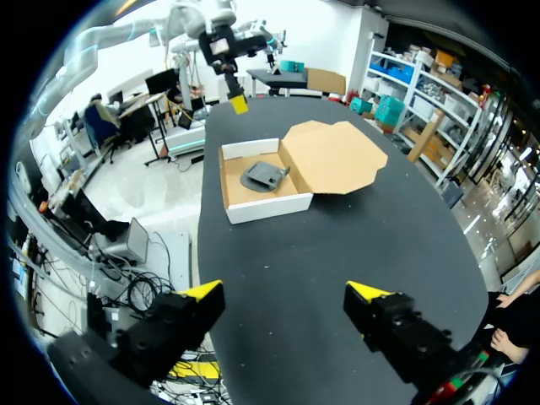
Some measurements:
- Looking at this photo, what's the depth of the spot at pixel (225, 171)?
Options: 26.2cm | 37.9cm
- 37.9cm
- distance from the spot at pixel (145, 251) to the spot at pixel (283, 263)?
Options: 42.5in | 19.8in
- 42.5in
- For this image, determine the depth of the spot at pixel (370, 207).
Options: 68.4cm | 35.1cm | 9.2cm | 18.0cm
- 35.1cm
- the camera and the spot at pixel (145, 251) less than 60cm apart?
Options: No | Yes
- No
